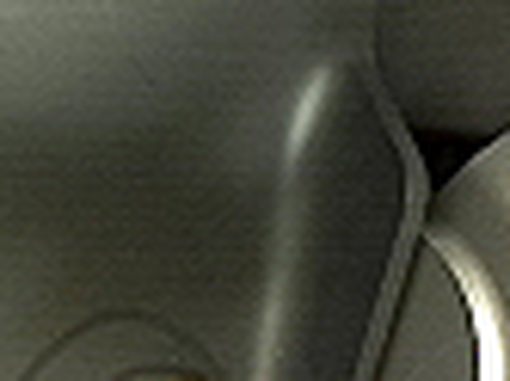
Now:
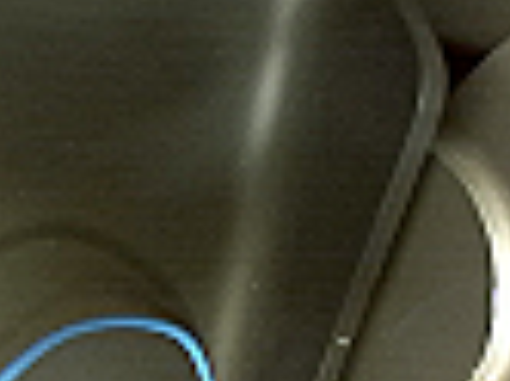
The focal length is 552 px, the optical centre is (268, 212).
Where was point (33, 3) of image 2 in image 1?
[105, 147]
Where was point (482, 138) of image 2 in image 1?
[462, 229]
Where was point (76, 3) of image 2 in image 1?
[136, 144]
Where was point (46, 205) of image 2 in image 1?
[112, 299]
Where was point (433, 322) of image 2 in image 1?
[432, 380]
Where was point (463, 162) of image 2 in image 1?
[448, 248]
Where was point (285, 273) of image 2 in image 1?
[307, 341]
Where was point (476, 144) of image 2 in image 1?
[458, 233]
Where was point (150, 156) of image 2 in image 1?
[193, 253]
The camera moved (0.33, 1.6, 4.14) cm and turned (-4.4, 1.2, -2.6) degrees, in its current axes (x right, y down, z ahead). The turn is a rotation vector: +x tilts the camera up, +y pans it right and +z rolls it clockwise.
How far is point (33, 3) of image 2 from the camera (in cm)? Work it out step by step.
Match in image 1: (105, 147)
Lens distortion: small
Without the rotation = (105, 147) rotated by (4.4, -1.2, 2.6) degrees = (94, 95)
Disparity in y = 95 − 3 = 92 px
Pixels from centre = 95 − 212 = -117 px
Depth = (focal length × move down − pixels from centre × move ahead) ÷ disparity = (552 × 1.6 − (-117) × 4.14) ÷ 92 = (883.2 − (-484.38)) ÷ 92 = 1367.58 ÷ 92 = 14.9 cm
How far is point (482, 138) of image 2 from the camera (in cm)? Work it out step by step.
Match in image 1: (462, 229)
Lens distortion: small
Without the rotation = (462, 229) rotated by (4.4, -1.2, 2.6) degrees = (449, 195)
Disparity in y = 195 − 138 = 57 px
Pixels from centre = 195 − 212 = -17 px
Depth = (focal length × move down − pixels from centre × move ahead) ÷ disparity = (552 × 1.6 − (-17) × 4.14) ÷ 57 = (883.2 − (-70.38)) ÷ 57 = 953.58 ÷ 57 = 16.7 cm
